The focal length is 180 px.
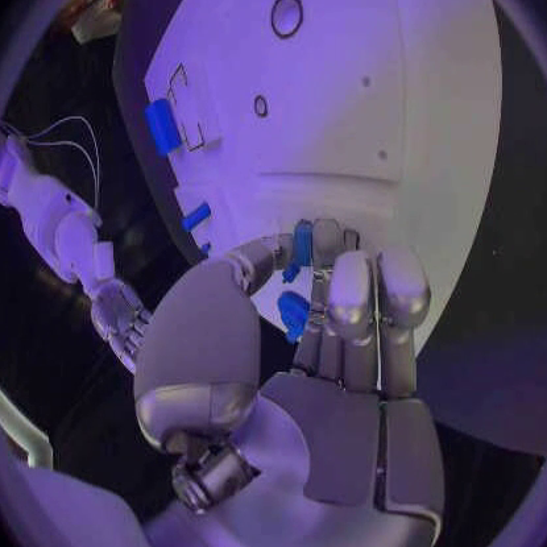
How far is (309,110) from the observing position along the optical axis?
8.7 cm

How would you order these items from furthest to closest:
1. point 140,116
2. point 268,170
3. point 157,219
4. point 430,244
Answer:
point 157,219 > point 140,116 > point 268,170 > point 430,244

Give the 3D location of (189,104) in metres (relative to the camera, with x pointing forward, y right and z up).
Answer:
(0.134, -0.083, 0.128)

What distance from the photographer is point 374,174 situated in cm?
8.3

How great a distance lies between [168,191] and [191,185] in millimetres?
172

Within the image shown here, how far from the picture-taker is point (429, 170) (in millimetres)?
66

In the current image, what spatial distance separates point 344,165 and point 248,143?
8.3cm

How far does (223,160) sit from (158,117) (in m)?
0.115

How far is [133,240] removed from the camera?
1.032 meters

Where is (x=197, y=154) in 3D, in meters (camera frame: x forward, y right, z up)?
(0.201, -0.099, 0.120)

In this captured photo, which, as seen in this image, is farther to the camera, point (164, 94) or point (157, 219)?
point (157, 219)

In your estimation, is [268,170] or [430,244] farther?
[268,170]

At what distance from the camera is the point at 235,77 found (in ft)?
0.340

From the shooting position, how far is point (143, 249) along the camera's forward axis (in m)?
1.110

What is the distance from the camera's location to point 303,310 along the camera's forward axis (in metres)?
0.213

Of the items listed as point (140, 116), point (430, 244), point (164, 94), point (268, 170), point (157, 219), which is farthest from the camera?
point (157, 219)

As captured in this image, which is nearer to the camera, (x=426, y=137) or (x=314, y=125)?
(x=426, y=137)

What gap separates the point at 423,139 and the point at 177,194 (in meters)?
0.339

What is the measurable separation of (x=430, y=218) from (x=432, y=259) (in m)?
0.024

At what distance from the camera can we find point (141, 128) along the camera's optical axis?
0.305 metres

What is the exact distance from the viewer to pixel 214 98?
5.24 inches

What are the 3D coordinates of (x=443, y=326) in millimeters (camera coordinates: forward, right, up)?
(103, 136, -35)
